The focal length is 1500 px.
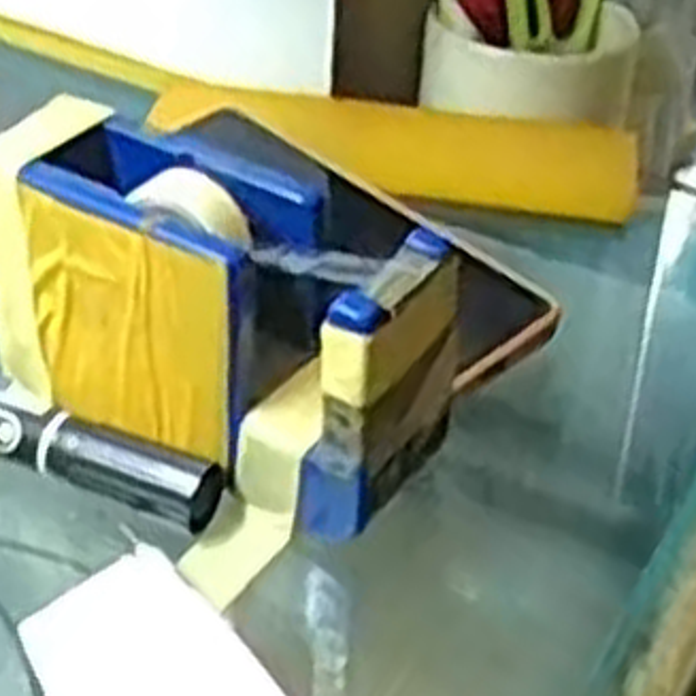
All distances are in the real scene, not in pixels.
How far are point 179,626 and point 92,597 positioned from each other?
0.02 m

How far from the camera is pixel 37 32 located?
25.65 inches

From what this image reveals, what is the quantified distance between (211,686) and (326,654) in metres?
0.08

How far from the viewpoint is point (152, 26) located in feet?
2.05

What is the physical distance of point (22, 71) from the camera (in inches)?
25.53

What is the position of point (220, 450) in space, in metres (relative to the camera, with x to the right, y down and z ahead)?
(-0.035, 0.028, 0.413)

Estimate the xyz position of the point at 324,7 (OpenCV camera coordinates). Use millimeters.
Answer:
(-9, -131, 574)

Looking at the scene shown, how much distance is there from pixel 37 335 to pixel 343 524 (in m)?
0.11

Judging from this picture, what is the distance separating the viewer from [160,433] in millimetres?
425

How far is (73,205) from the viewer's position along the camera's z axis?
398mm

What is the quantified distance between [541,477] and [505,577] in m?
0.05

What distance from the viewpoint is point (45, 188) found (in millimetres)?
404

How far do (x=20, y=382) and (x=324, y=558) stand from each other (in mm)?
110

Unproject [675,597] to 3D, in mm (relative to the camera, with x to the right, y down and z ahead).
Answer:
(86, 65, 408)

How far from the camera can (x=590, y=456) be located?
0.68 m

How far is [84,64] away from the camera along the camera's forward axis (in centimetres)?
64.1

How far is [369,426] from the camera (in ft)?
1.25
